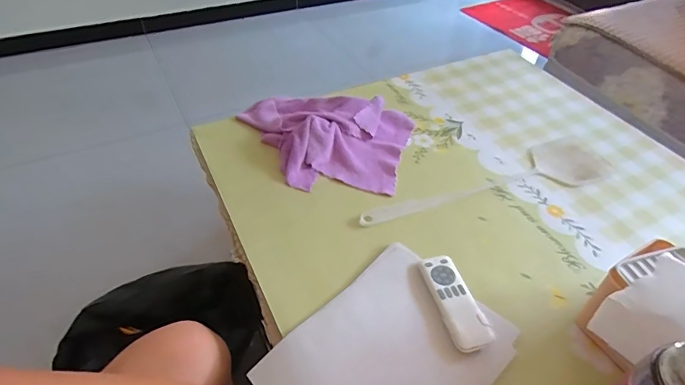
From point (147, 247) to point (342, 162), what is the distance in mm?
1479

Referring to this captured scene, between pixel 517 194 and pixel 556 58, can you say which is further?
pixel 556 58

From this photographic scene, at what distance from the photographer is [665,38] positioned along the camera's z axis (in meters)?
1.278

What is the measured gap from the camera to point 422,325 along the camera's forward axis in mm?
505

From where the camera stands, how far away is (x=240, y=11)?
2.092m

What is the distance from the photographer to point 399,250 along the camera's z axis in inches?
22.68

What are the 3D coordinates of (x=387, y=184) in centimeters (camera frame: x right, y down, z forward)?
(7.2, -1.3, 68.5)

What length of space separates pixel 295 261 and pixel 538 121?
553 millimetres

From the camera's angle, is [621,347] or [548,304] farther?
[548,304]

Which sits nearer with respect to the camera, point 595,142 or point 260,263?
point 260,263

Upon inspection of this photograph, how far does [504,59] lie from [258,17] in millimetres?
1479

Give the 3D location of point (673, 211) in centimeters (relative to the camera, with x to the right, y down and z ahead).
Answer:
(51.7, 3.0, 66.8)

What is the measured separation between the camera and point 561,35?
4.588ft

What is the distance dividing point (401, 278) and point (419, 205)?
14.8 cm

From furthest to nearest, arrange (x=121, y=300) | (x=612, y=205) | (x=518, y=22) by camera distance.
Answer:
(x=518, y=22), (x=121, y=300), (x=612, y=205)

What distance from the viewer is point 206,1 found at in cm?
194.8

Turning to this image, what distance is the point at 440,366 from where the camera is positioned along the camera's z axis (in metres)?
0.473

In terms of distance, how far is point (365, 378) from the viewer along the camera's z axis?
45.9cm

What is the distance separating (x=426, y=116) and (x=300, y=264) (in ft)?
1.377

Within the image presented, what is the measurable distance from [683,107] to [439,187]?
2.826 feet

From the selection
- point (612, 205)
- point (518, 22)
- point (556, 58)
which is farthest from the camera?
point (518, 22)

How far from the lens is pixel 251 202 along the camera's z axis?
0.639 metres

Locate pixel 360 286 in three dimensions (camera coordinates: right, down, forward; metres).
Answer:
(0.023, 0.117, 0.538)
